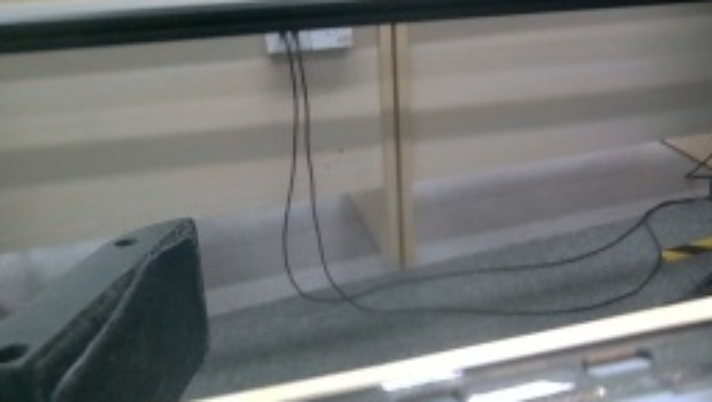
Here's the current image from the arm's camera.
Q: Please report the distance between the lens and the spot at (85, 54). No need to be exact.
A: Approximately 1.2 m
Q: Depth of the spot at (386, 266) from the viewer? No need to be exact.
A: Approximately 1.7 m
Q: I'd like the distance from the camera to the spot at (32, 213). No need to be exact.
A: Approximately 1.3 m
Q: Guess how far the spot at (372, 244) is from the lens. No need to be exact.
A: Approximately 1.7 m
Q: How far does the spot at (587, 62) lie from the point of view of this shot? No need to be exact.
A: Approximately 1.5 m
